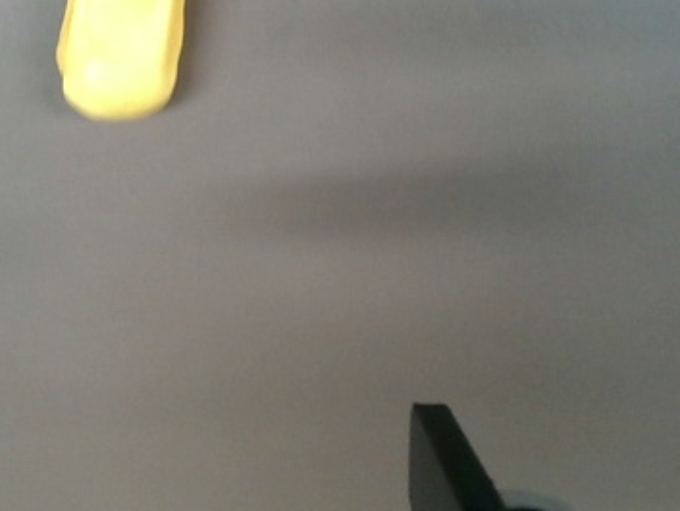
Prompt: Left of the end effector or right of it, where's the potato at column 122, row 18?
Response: Left.

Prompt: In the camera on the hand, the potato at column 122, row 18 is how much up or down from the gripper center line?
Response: Up: 113 mm.

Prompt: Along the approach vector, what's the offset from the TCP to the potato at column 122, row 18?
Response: Around 164 mm.

